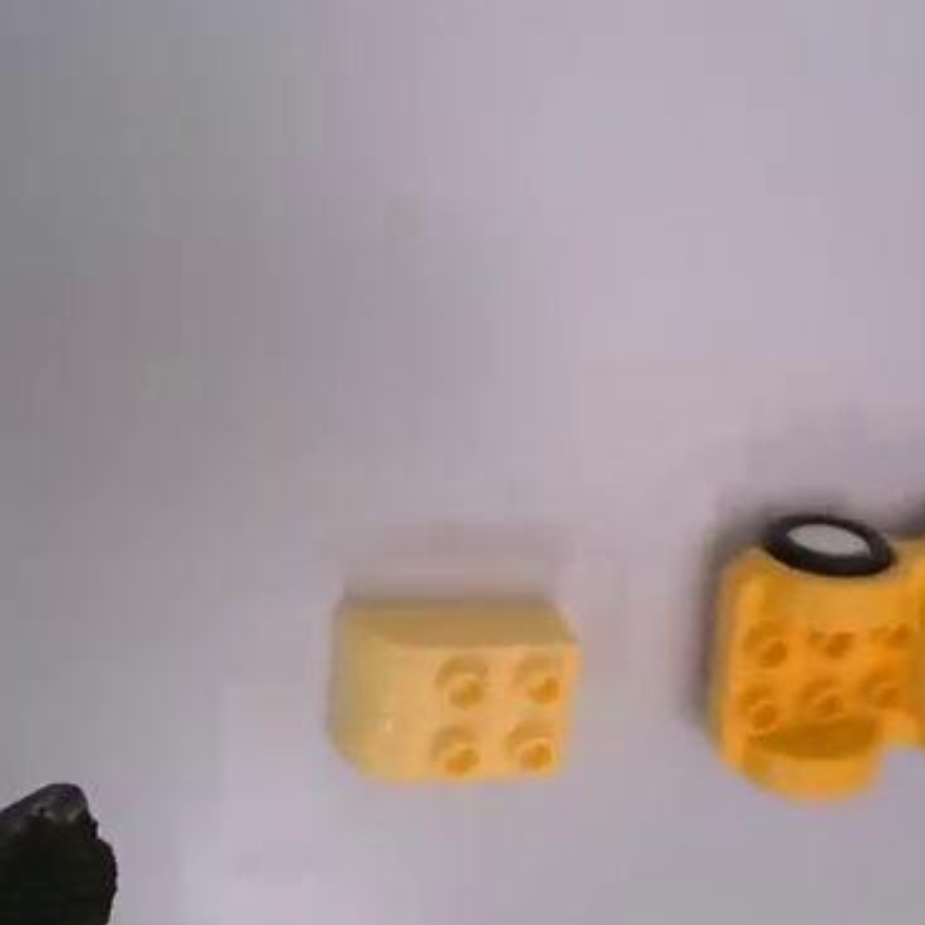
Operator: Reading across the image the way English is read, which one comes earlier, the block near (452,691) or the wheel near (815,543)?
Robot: The block.
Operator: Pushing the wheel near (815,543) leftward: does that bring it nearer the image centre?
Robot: Yes.
